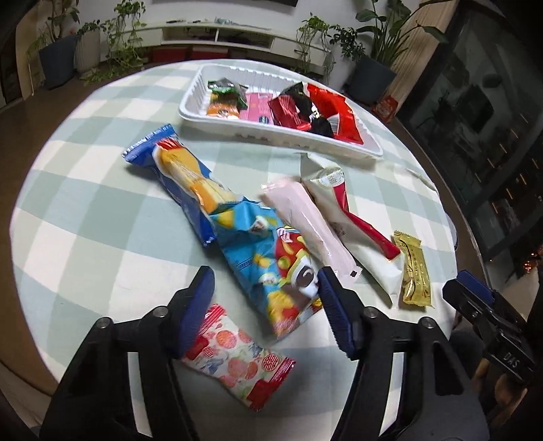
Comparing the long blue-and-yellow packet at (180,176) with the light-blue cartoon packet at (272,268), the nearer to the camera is the light-blue cartoon packet.
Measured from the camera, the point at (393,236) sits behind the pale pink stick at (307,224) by 0.048 m.
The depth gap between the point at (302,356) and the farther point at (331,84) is 1.627 m.
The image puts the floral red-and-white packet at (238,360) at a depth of 0.100 m.
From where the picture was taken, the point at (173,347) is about 0.058 m away.
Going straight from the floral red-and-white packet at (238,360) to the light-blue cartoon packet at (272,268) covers 0.061 m.
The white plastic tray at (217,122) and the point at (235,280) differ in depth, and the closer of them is the point at (235,280).
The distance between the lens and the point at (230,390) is 0.092 m.
